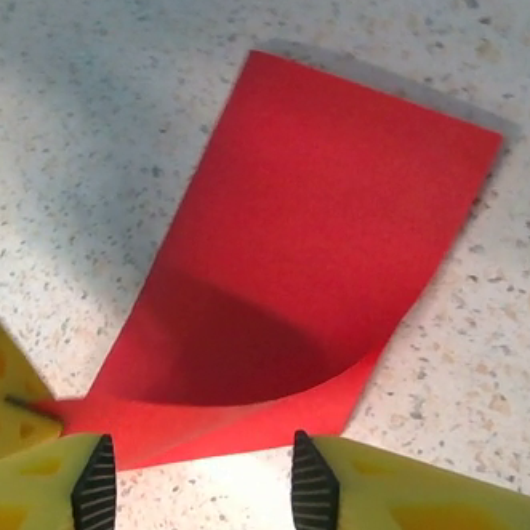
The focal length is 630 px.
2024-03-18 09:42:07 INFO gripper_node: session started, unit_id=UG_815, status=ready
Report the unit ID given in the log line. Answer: UG_815
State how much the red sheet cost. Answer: Can't tell from the photo.
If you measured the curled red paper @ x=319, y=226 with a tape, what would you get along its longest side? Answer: 14.9 centimeters
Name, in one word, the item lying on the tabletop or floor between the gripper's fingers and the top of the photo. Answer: Paper
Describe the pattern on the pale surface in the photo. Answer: It is speckled with small grey and brownish flecks.
